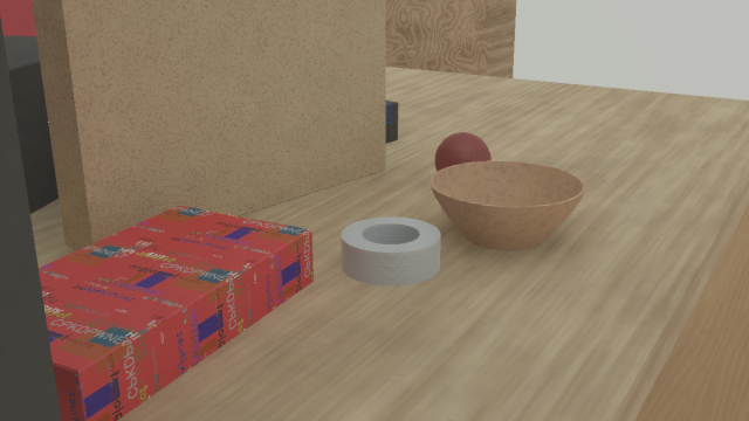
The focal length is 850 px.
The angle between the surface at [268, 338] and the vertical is 90°.
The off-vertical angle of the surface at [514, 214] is 22°.
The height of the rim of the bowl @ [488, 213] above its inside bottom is 29 mm.
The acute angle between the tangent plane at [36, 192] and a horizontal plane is 90°.
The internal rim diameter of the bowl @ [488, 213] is 88 mm.
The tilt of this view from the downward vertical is 71°.
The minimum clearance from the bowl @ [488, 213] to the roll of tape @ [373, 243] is 15 mm.
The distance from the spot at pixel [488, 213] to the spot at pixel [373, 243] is 67 mm.
